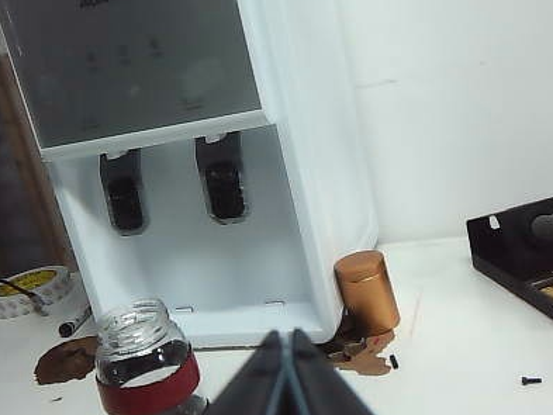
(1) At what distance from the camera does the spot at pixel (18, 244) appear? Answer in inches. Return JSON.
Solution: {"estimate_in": 95.4}
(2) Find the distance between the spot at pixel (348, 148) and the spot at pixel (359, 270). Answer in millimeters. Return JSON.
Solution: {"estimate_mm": 163}
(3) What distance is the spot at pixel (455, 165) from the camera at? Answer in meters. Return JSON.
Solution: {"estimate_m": 0.765}
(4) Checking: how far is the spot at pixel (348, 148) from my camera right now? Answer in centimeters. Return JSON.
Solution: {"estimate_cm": 68.6}
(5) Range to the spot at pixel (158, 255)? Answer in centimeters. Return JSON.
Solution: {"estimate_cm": 66.3}
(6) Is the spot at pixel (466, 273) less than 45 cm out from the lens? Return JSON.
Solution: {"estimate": false}
